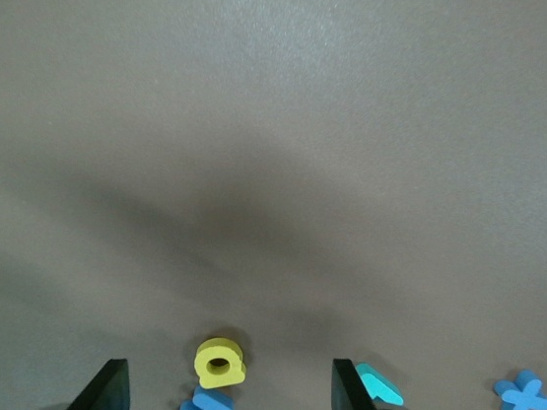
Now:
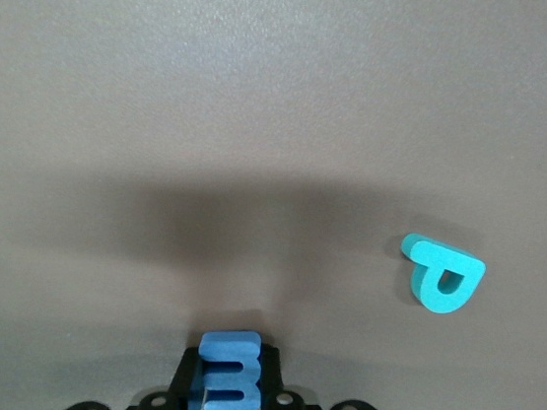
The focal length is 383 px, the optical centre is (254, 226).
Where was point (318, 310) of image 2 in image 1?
[282, 391]
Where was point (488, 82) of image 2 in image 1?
[447, 290]
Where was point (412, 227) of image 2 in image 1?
[366, 359]
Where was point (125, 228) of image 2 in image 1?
[175, 296]
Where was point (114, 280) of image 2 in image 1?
[151, 326]
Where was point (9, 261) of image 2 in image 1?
[81, 289]
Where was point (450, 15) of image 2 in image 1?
[440, 244]
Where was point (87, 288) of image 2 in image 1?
[129, 324]
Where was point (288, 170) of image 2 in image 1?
[300, 298]
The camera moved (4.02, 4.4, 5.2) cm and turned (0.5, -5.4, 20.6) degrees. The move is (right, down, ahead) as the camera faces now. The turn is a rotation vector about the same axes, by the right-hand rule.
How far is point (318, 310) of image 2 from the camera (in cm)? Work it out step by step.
In image 1: (282, 391)
Lens distortion: small
Corrected for the turn = (282, 391) rotated by (-0.5, 5.4, -20.6) degrees = (377, 371)
Shift in y = 371 - 310 = 61 px
Pixels from centre = 371 - 226 = 145 px
Depth = (focal length × move down - pixels from centre × move ahead) / shift = (383 × 4.4 - 145 × 5.2) / 61 = (1685.2 - 754) / 61 = 931.2 / 61 = 15.3 cm
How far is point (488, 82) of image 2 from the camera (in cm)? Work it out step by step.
In image 1: (447, 290)
Lens distortion: small
Corrected for the turn = (447, 290) rotated by (-0.5, 5.4, -20.6) degrees = (506, 214)
Shift in y = 214 - 82 = 132 px
Pixels from centre = 214 - 226 = -12 px
Depth = (focal length × move down - pixels from centre × move ahead) / shift = (383 × 4.4 - (-12) × 5.2) / 132 = (1685.2 - (-62.4)) / 132 = 1747.6 / 132 = 13.2 cm
